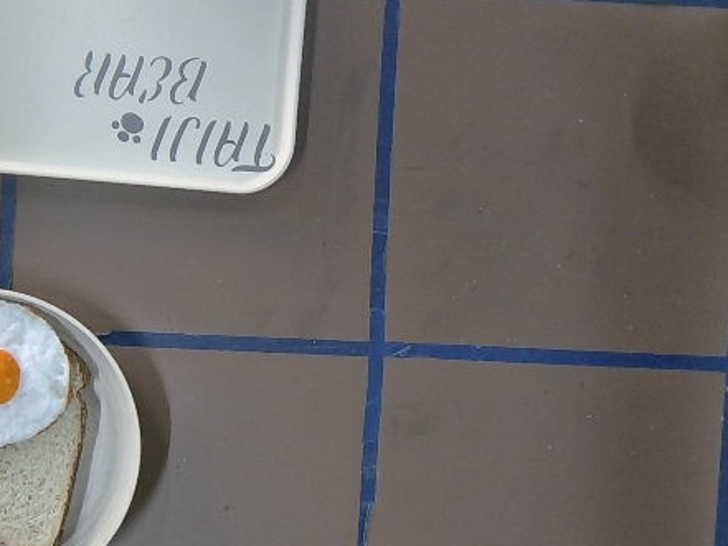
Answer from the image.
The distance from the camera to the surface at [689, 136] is 527 mm.
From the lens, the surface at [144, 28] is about 498 mm away.
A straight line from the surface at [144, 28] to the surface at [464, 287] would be 268 mm long.
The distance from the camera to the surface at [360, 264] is 507 mm.
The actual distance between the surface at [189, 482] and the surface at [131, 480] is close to 43 mm.
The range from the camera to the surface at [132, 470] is 464 mm.
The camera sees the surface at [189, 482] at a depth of 493 mm.
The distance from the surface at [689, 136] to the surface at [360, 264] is 232 mm.
